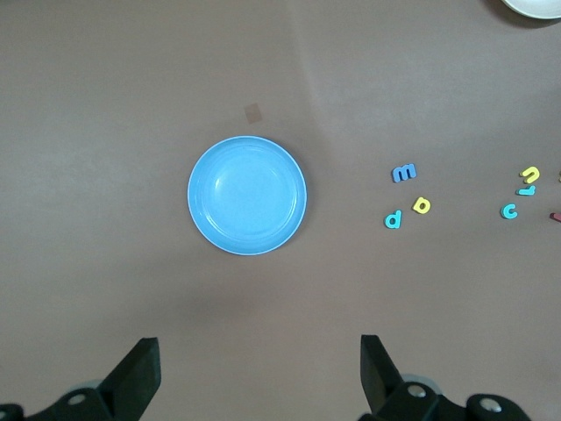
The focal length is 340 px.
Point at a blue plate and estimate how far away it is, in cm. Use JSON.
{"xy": [246, 190], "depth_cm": 57.6}
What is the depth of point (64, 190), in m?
0.592
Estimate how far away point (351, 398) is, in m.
0.629
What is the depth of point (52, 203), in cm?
59.6
